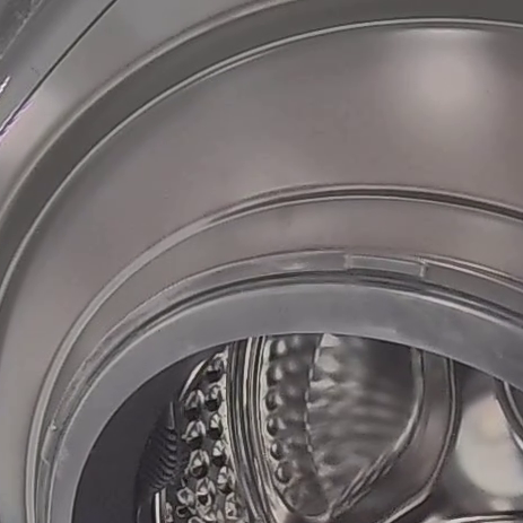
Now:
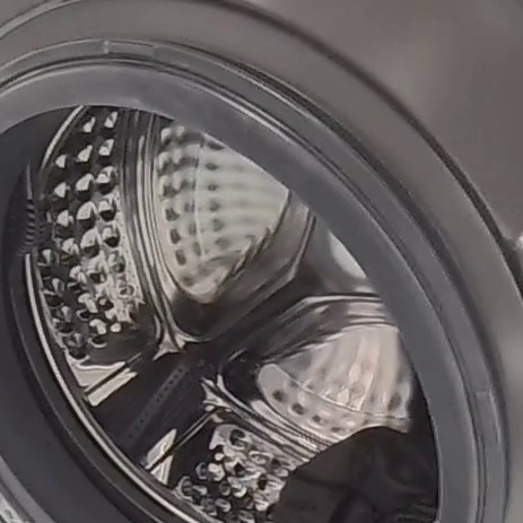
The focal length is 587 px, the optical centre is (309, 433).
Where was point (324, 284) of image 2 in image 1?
[457, 503]
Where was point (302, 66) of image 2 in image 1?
out of view
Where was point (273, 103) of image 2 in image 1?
out of view
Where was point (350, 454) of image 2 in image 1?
out of view
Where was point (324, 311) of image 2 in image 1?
out of view
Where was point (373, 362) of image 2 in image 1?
out of view
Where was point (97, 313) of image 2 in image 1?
out of view
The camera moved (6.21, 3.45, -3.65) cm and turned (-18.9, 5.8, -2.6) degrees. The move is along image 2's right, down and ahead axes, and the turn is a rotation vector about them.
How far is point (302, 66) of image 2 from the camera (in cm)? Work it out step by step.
In image 1: out of view, so can't triangulate
Depth ≈ 14.8 cm
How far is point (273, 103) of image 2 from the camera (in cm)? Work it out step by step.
In image 1: out of view, so can't triangulate
Depth ≈ 15.4 cm
